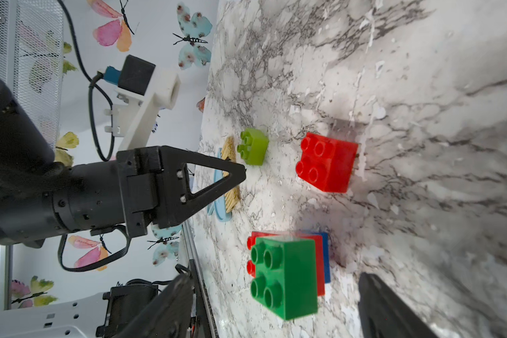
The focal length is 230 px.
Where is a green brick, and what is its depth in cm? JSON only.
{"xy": [284, 283], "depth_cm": 10.5}
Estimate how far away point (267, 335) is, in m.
0.22
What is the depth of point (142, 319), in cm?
7.2
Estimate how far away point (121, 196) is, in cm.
17.5
